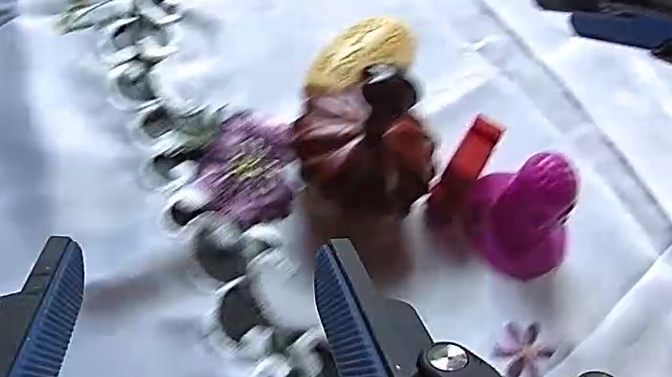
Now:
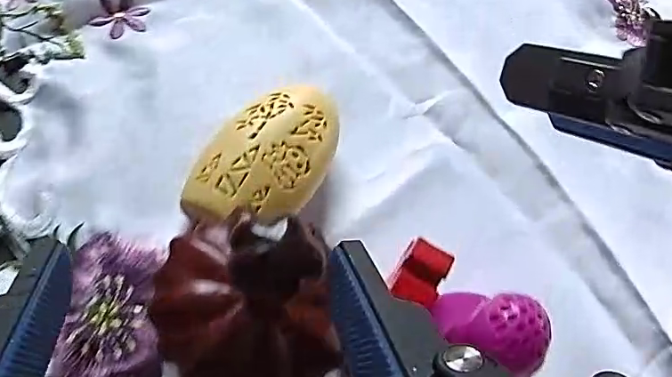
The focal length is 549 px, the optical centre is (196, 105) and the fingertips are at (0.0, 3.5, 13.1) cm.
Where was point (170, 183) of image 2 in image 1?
[290, 82]
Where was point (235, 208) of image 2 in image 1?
[346, 86]
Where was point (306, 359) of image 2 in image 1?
[404, 183]
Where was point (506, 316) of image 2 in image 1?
[543, 163]
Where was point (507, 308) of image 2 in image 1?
[545, 158]
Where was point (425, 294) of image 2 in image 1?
[484, 148]
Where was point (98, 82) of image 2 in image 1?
[230, 11]
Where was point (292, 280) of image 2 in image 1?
[400, 107]
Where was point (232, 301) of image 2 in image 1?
[352, 136]
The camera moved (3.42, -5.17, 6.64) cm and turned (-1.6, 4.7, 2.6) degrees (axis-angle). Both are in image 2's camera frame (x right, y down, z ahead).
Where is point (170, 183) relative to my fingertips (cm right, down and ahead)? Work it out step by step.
In image 1: (290, 82)
Lens distortion: small
Corrected for the turn = (290, 82) rotated by (1.6, -4.7, -2.6) degrees = (243, 64)
Parallax in y = 64 - 183 = -119 px
Pixels from centre = 64 - 105 = -41 px
Depth = (focal length · move down - pixels from centre · move ahead) / parallax = (549 · (-5.17) - (-41) · 6.64) / (-119) = (-2838.33 - (-272.24)) / (-119) = -2566.09 / (-119) = 21.6 cm
Right of the camera = (x - centre x) · depth / focal length = (170 - 196) · 21.6 / 549 = -1.0 cm
Down from the camera = (y - centre y) · depth / focal length = (183 - 105) · 21.6 / 549 = 3.1 cm
Offset = (right, down, depth) - fingertips = (-1.0, 3.1, 21.6) - (0.0, 3.5, 13.1) = (-1.0, -0.4, 8.5) cm
Is that point where the fingertips would close? no
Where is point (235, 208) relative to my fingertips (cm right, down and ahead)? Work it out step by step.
In image 1: (346, 86)
Lens distortion: small
Corrected for the turn = (346, 86) rotated by (1.6, -4.7, -2.6) degrees = (297, 65)
Parallax in y = 65 - 208 = -143 px
Pixels from centre = 65 - 105 = -40 px
Depth = (focal length · move down - pixels from centre · move ahead) / parallax = (549 · (-5.17) - (-40) · 6.64) / (-143) = (-2838.33 - (-265.6)) / (-143) = -2572.73 / (-143) = 18.0 cm
Right of the camera = (x - centre x) · depth / focal length = (235 - 196) · 18.0 / 549 = 1.3 cm
Down from the camera = (y - centre y) · depth / focal length = (208 - 105) · 18.0 / 549 = 3.4 cm
Offset = (right, down, depth) - fingertips = (1.3, 3.4, 18.0) - (0.0, 3.5, 13.1) = (1.3, -0.1, 4.9) cm
Is that point where the fingertips would close? no
